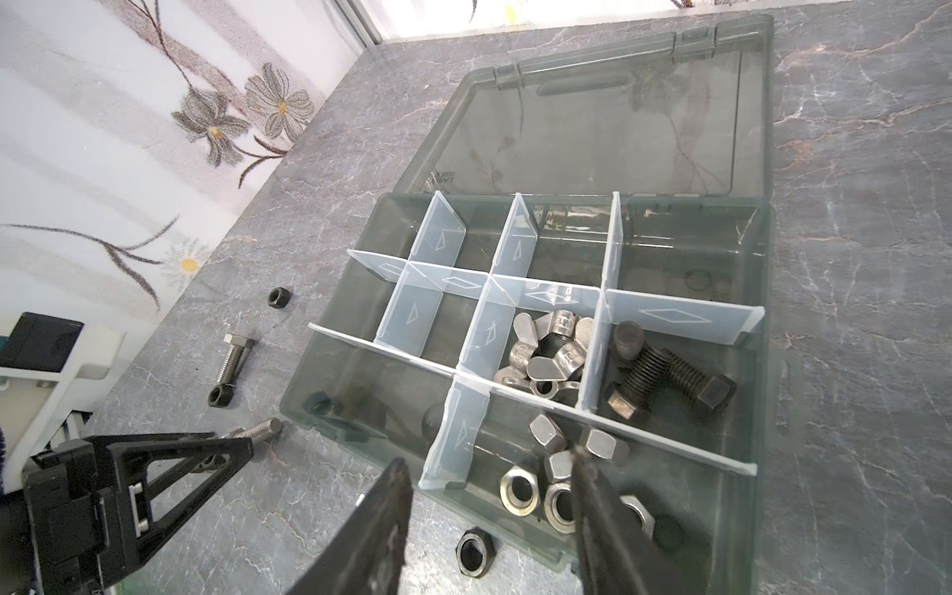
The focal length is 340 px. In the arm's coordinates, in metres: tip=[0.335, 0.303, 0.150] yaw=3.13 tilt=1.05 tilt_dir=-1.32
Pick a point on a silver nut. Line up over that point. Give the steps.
Silver nut: at (543, 428)
Spot straight below the gripper: (579, 487)
Offset right in the picture: about -0.011 m
Offset up in the picture: about 0.029 m
Picture right, in the arm's axes = (cos(yaw), sin(yaw)) = (cos(3.13), sin(3.13)) = (-1.000, 0.012)
Picture up, in the arm's axes = (-sin(yaw), cos(yaw)) = (-0.012, -1.000)
Move = offset right * picture right + offset up * picture up = -0.011 * (-1.000, 0.012) + 0.029 * (-0.012, -1.000) = (0.011, -0.029) m
Goal = tip + move = (0.335, 0.303) + (0.011, -0.029) = (0.346, 0.274) m
Length of the move = sqrt(0.011^2 + (-0.029)^2) = 0.031 m
Lined up already (within 0.02 m)? 0.031 >= 0.02, so no
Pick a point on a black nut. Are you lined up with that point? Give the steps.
Black nut: at (474, 548)
Spot straight below the gripper: (579, 487)
Offset right in the picture: about -0.068 m
Offset up in the picture: about -0.030 m
Picture right, in the arm's axes = (cos(yaw), sin(yaw)) = (cos(3.13), sin(3.13)) = (-1.000, 0.012)
Picture up, in the arm's axes = (-sin(yaw), cos(yaw)) = (-0.012, -1.000)
Move = offset right * picture right + offset up * picture up = -0.068 * (-1.000, 0.012) + (-0.030) * (-0.012, -1.000) = (0.068, 0.029) m
Goal = tip + move = (0.335, 0.303) + (0.068, 0.029) = (0.403, 0.332) m
Length of the move = sqrt(0.068^2 + 0.029^2) = 0.074 m
Lined up (within 0.02 m)? 0.074 >= 0.02, so no
